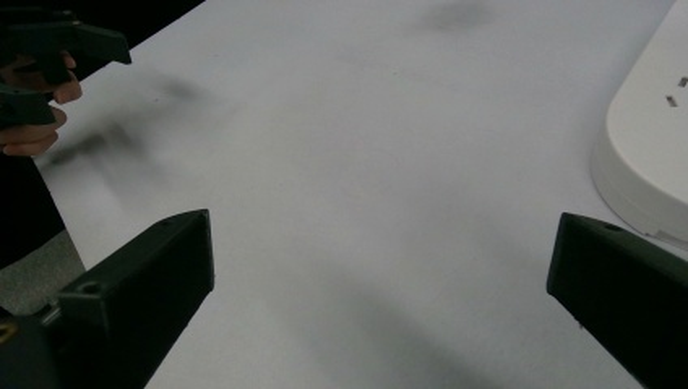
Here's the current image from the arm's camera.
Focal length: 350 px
The nearer to the camera, of point (x=670, y=21) and point (x=172, y=138), is point (x=670, y=21).
The nearer to the camera, of point (x=399, y=216) and point (x=469, y=299), is point (x=469, y=299).
The nearer to the camera, of point (x=520, y=307) and point (x=249, y=329), is point (x=520, y=307).
